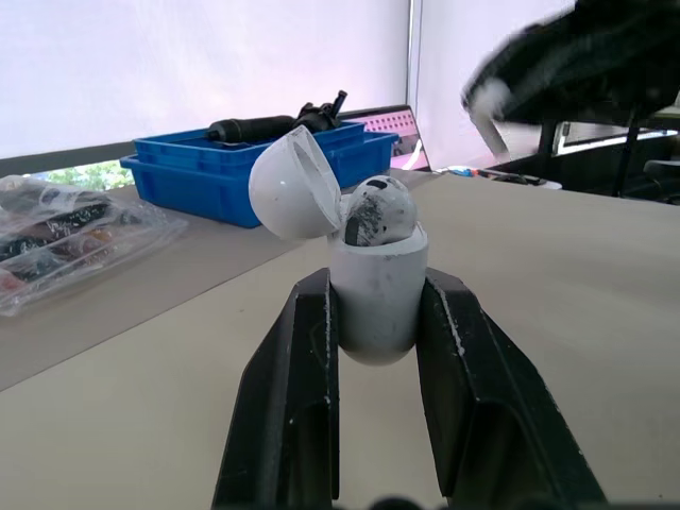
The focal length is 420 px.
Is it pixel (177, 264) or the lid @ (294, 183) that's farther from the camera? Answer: pixel (177, 264)
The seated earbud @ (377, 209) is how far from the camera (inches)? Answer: 3.1 in
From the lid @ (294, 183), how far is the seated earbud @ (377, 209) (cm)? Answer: 1.6 cm
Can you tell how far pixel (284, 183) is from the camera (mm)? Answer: 73 mm
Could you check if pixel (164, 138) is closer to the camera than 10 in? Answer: no
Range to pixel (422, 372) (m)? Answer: 0.084 m
